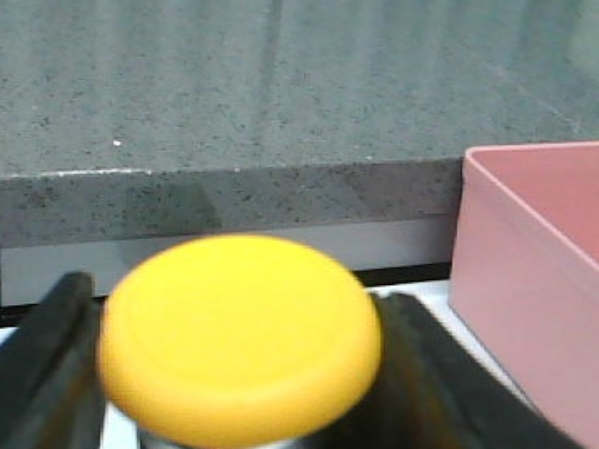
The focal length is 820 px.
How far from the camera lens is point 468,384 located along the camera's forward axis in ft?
0.309

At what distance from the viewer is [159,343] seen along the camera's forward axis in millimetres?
103

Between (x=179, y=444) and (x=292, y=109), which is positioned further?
(x=292, y=109)

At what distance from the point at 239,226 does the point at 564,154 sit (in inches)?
7.85

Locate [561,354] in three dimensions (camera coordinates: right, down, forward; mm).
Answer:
(126, 62, 415)

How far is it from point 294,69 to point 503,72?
171mm

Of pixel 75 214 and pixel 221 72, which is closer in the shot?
pixel 75 214

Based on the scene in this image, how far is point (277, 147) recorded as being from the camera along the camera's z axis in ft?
1.517

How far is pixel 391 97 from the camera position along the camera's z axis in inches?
21.88

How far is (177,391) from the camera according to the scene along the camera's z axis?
0.098 metres

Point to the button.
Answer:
(241, 338)

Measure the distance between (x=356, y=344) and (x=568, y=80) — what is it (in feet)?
1.909

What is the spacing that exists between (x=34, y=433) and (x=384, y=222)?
1.393 feet

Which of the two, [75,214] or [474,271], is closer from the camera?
[75,214]

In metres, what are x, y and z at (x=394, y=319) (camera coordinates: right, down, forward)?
(0.012, 0.012, 0.108)

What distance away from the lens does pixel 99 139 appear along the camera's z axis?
0.440m

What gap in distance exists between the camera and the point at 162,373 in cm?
10.0

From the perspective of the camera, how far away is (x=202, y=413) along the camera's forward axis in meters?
0.097
